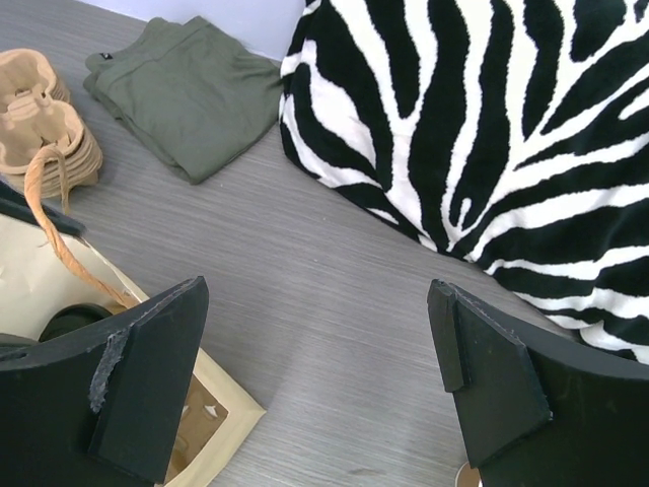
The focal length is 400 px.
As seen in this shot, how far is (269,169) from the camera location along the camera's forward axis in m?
0.58

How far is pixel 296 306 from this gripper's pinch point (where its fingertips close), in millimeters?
361

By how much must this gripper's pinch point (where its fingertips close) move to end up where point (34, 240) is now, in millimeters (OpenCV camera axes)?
(-221, -20, 153)

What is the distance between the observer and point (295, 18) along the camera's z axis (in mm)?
597

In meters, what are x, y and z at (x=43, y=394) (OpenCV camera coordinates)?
(-0.047, 0.025, 0.065)

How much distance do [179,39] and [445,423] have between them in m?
0.68

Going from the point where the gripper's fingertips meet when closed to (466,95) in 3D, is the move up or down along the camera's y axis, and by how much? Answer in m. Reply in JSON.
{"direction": "up", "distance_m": 0.169}

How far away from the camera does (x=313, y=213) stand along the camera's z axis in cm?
56.1

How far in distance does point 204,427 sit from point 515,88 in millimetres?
480

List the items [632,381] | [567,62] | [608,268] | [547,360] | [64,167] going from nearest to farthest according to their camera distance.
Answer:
1. [632,381]
2. [547,360]
3. [567,62]
4. [608,268]
5. [64,167]

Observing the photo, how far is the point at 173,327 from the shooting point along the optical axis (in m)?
0.12

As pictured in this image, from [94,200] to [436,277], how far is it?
1.564 feet

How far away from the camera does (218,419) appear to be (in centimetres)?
43.7

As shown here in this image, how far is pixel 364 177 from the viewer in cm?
51.9

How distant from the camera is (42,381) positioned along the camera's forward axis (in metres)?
0.07

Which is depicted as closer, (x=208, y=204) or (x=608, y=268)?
(x=608, y=268)

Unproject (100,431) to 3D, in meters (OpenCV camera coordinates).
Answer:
(-0.047, 0.039, 0.082)

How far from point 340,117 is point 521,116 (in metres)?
0.20

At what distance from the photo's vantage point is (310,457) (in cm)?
43.5

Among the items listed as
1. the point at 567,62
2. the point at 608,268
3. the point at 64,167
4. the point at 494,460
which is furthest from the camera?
the point at 64,167

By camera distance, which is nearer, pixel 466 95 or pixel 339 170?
pixel 466 95

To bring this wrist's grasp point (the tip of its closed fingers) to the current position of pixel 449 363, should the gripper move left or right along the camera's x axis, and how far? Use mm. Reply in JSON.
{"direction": "right", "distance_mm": 44}

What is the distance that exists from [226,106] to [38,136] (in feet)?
0.82

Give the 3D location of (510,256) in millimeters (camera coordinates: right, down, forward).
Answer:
(224, 16, 480)

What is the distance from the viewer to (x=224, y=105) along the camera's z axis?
59.7cm

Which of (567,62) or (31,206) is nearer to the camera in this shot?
(31,206)

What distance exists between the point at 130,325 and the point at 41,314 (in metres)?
0.33
